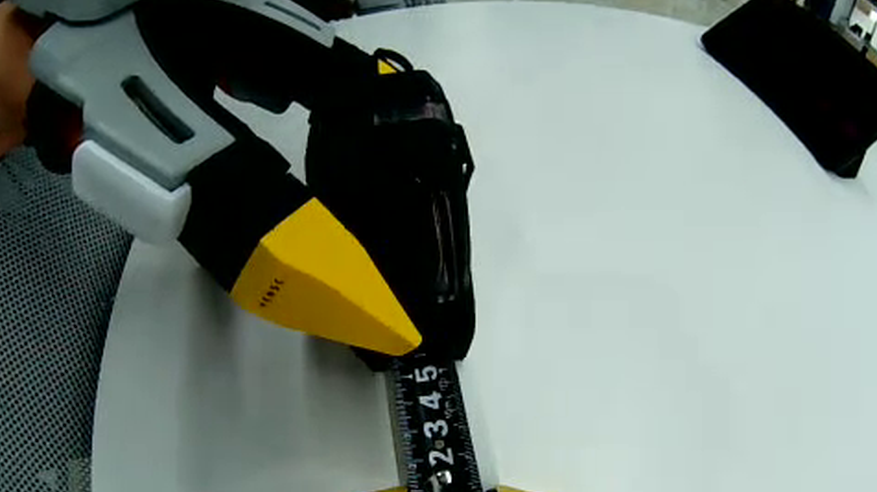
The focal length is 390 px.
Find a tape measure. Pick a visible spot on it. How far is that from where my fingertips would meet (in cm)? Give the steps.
Where the fingertips would meet: at (463, 471), depth ≈ 12.5 cm
Tape measure: at (433, 439), depth ≈ 11.6 cm
Ahead = object depth − fingertip depth = 11.6 − 12.5 = -0.9 cm
Right of the fingertips ≈ -1.0 cm
Down from the fingertips ≈ -1.6 cm
Distance = √(ahead² + right² + down²) = √((-0.9)² + (-1.0)² + (-1.6)²) = 2.1 cm
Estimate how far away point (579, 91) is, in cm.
25.0
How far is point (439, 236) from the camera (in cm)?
11.8
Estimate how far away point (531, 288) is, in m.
0.17
